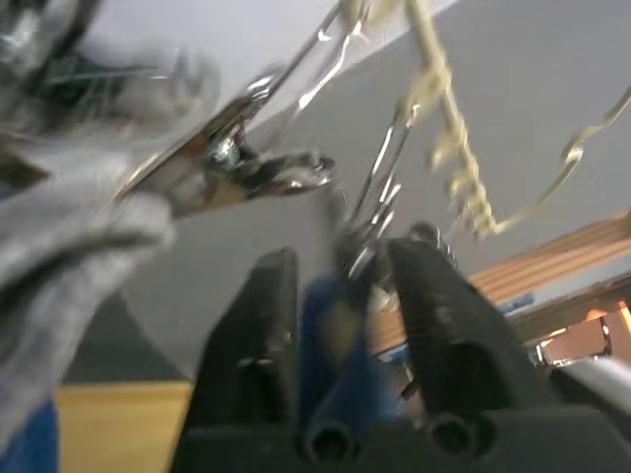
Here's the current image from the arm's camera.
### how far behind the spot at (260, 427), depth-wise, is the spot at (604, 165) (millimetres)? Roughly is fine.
465

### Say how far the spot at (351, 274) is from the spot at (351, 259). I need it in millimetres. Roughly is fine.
6

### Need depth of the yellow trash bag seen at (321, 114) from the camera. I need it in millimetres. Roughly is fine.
no yellow trash bag visible

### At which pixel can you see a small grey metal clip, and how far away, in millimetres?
(360, 236), 110 mm

